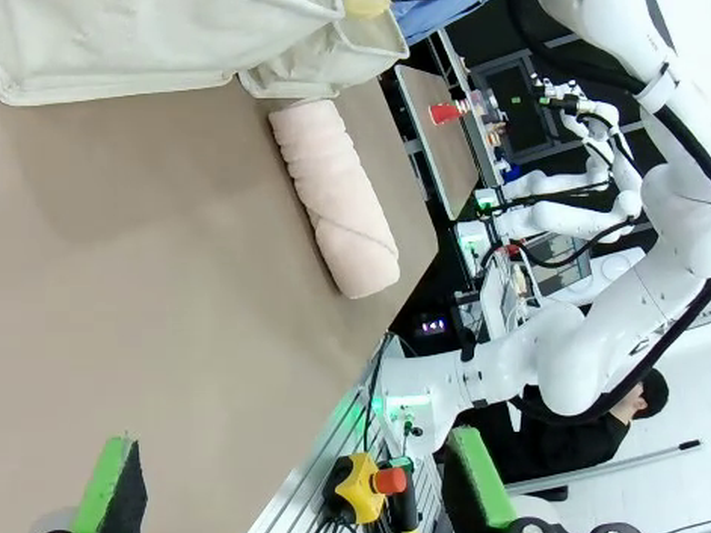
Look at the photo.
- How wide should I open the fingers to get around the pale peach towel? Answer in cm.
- Something like 7.3 cm.
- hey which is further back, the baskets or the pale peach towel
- The more distant is the pale peach towel.
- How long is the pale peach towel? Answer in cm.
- Around 21.1 cm, longest side.
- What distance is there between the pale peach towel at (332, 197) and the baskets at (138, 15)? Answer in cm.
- Around 32.4 cm, point to point.
